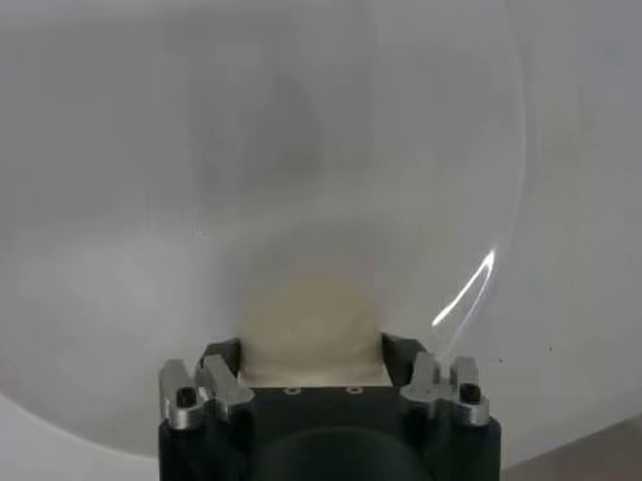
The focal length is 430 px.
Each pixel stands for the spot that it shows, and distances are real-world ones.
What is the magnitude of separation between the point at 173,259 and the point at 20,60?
0.355ft

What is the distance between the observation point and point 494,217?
10.08 inches

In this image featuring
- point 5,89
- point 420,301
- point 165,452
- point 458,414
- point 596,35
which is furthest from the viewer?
point 596,35

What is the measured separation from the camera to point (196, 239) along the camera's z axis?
0.214m

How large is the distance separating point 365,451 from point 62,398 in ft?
0.527

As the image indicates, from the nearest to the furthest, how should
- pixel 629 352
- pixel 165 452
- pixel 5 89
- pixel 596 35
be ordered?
pixel 165 452 → pixel 5 89 → pixel 596 35 → pixel 629 352

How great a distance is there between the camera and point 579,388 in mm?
321

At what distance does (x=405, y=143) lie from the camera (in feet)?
0.799

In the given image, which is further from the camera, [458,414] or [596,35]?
[596,35]

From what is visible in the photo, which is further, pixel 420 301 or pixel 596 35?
pixel 596 35

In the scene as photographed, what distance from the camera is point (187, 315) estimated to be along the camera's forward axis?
0.709 feet

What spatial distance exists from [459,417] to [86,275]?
0.172 meters

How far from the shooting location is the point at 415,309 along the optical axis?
0.841 ft

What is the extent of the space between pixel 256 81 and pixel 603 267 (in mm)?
271

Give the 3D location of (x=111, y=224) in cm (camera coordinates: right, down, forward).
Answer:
(-10.0, -0.8, 19.9)

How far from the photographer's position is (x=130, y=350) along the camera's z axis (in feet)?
0.691

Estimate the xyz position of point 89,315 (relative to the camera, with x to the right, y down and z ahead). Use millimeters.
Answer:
(-112, 36, 200)

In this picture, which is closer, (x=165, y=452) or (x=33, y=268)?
(x=165, y=452)

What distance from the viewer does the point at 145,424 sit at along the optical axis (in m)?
0.216

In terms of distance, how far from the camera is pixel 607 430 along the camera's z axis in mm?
339

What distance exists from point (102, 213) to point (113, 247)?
0.017 metres

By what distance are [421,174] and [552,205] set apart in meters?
0.104

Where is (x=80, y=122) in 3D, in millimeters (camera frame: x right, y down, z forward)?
(-110, -54, 190)
